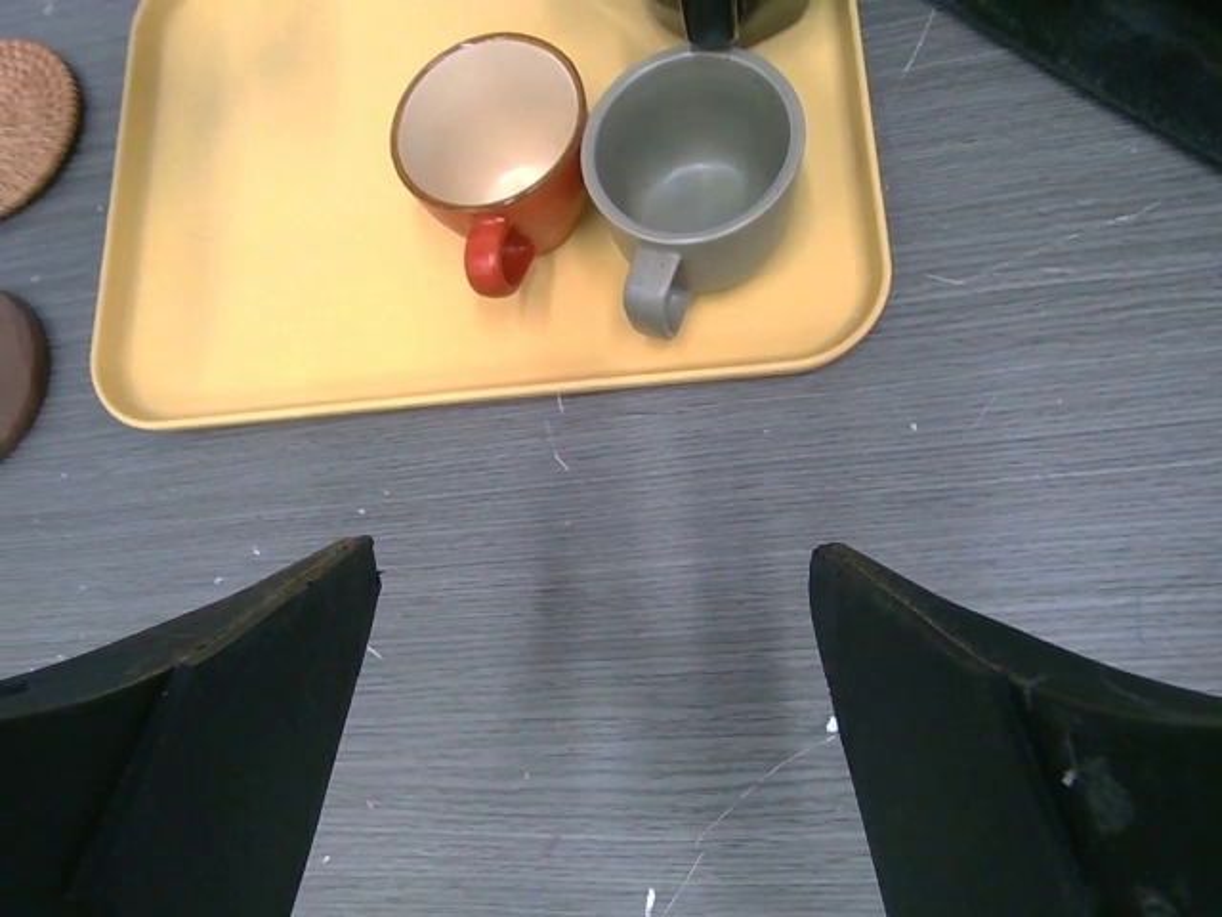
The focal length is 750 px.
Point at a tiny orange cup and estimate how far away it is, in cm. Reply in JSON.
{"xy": [487, 134], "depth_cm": 26.5}
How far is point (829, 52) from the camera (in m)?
0.28
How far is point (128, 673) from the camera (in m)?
0.08
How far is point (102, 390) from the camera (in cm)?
29.6
